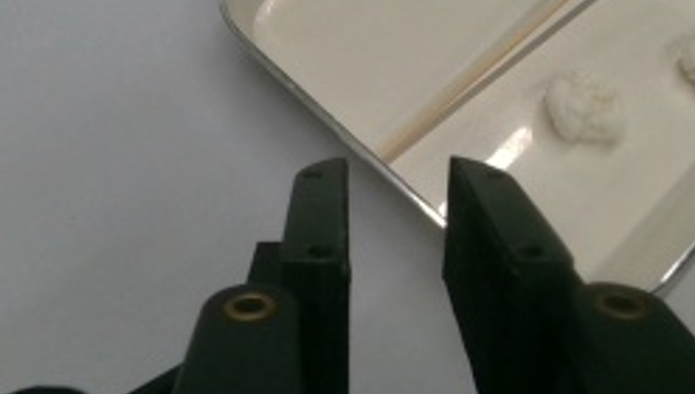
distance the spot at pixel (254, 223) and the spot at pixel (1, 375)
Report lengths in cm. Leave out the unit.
6.9

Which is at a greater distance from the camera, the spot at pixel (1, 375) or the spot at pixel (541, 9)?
spot at pixel (541, 9)

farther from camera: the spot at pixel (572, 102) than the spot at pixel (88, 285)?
yes

